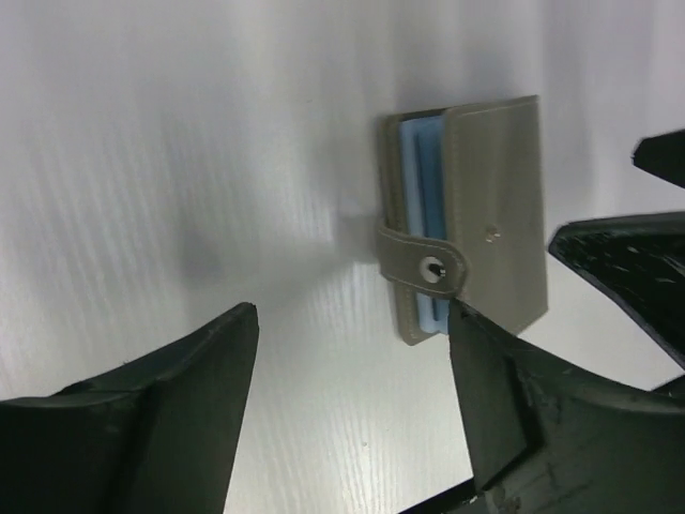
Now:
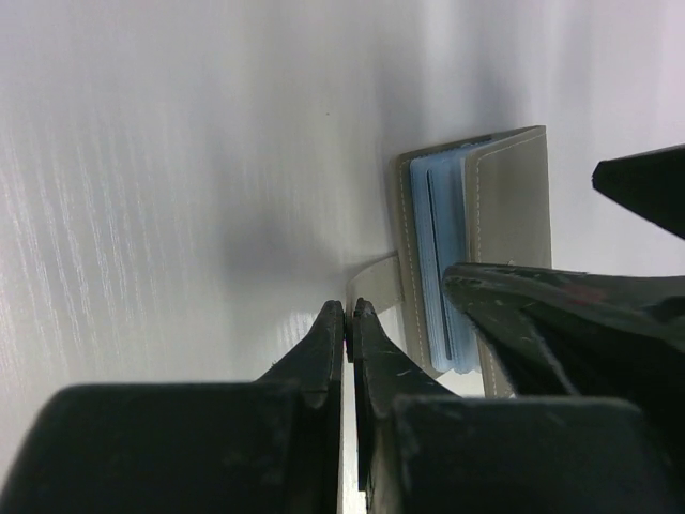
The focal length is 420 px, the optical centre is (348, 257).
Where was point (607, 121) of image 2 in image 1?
[614, 79]
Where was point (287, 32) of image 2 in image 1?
[271, 22]
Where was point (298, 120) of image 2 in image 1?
[288, 105]
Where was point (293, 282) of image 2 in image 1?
[296, 258]
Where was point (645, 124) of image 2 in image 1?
[659, 79]
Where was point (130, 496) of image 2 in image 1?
on the gripper
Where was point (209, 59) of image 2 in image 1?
[199, 55]
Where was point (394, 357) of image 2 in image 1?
on the gripper
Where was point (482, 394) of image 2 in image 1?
on the gripper
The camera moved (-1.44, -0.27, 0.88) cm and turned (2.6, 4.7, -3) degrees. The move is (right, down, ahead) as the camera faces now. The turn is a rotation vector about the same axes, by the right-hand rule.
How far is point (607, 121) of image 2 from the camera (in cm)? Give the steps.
Same point in image 1: (614, 79)
Lens distortion: small
Corrected for the turn = (614, 79) rotated by (-2.6, -4.7, 3) degrees = (572, 121)
Shift in x = 572 - 607 = -35 px
Pixels from centre = 572 - 348 = 224 px
Depth = (focal length * move right - pixels from centre * move ahead) / shift = (420 * (-1.44) - 224 * 0.88) / (-35) = (-604.8 - 197.12) / (-35) = -801.92 / (-35) = 22.9 cm
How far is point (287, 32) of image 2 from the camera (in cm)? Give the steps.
Same point in image 1: (271, 22)
Lens distortion: small
Corrected for the turn = (271, 22) rotated by (-2.6, -4.7, 3) degrees = (249, 38)
Shift in x = 249 - 287 = -38 px
Pixels from centre = 249 - 348 = -99 px
Depth = (focal length * move right - pixels from centre * move ahead) / shift = (420 * (-1.44) - (-99) * 0.88) / (-38) = (-604.8 - (-87.12)) / (-38) = -517.68 / (-38) = 13.6 cm
